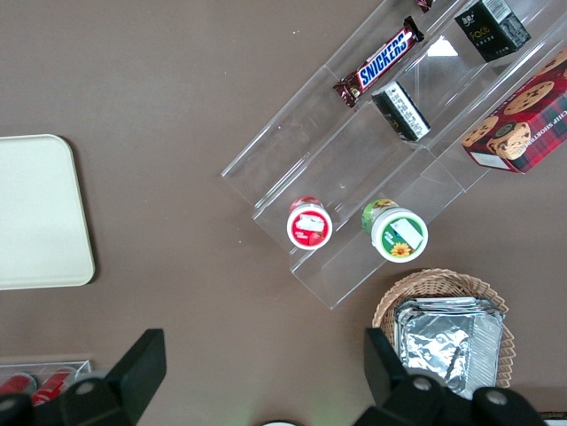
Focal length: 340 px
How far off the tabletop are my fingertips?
43.0 cm.
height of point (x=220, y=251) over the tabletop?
0.0 cm.
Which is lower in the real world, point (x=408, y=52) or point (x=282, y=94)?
Point (x=282, y=94).
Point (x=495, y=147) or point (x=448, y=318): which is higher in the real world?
Point (x=495, y=147).
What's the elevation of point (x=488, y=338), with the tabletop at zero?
7.9 cm.
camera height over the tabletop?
56.9 cm.
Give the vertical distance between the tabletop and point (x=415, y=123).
13.9 cm.
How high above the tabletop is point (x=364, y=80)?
4.5 cm.
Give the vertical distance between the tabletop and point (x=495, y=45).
12.6 cm.
